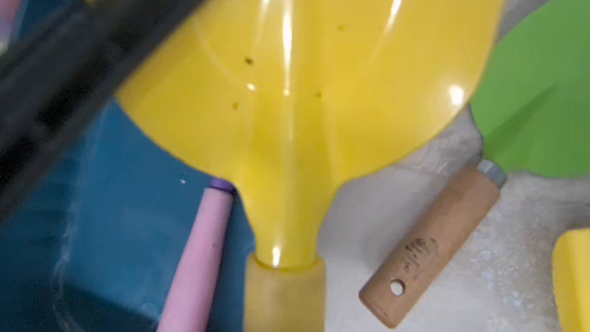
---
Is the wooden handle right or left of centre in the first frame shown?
Right
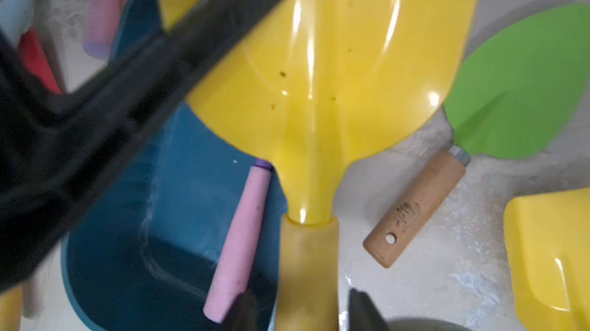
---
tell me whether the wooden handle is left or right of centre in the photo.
Right
